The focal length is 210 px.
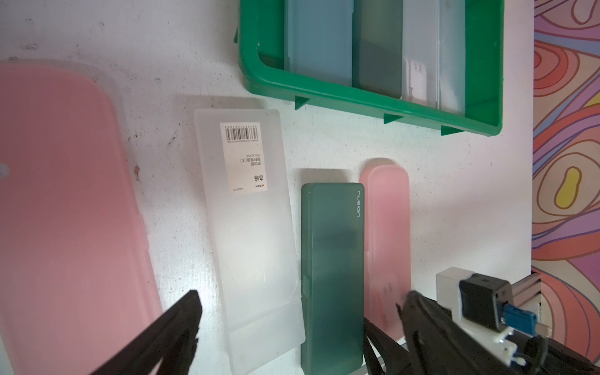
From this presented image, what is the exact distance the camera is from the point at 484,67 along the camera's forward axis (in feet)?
1.022

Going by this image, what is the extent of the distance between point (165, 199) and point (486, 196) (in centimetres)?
52.8

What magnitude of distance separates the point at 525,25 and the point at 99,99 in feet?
2.598

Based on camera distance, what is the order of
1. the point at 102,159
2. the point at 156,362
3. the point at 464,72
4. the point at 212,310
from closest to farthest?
1. the point at 156,362
2. the point at 102,159
3. the point at 212,310
4. the point at 464,72

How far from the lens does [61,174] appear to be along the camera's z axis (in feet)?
0.438

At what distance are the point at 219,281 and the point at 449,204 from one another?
0.367 metres

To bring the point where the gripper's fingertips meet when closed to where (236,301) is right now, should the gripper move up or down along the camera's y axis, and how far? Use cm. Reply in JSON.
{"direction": "down", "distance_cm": 4.1}

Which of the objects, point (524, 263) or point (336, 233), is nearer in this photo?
point (336, 233)

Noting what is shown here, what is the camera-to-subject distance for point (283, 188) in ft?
0.625

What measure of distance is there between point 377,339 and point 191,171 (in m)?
0.247

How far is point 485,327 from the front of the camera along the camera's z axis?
6.85 inches

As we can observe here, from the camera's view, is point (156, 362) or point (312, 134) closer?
point (156, 362)

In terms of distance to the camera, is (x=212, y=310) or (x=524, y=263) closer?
(x=212, y=310)

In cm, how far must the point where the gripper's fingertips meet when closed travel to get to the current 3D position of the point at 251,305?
10.5

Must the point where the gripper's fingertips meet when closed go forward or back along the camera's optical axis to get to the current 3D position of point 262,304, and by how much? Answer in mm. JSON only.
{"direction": "forward", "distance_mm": 89}

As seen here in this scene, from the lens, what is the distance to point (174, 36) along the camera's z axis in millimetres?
171

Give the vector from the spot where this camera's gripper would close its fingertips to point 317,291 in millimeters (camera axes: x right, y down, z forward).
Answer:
(17, 51, 117)

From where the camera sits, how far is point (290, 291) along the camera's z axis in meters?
0.197

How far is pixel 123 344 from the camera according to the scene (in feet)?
0.501

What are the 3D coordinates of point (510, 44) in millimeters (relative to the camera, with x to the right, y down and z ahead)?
(449, -281, 448)

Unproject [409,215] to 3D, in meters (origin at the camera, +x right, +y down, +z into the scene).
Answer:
(0.159, 0.043, 0.306)

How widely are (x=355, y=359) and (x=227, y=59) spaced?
0.322 m

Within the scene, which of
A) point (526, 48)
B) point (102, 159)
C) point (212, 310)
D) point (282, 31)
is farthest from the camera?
point (526, 48)

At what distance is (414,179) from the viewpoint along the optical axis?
1.017 feet

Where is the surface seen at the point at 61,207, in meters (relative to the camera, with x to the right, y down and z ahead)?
(-0.153, 0.014, 0.134)

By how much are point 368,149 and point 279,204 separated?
0.145 metres

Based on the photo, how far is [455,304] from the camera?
0.190 m
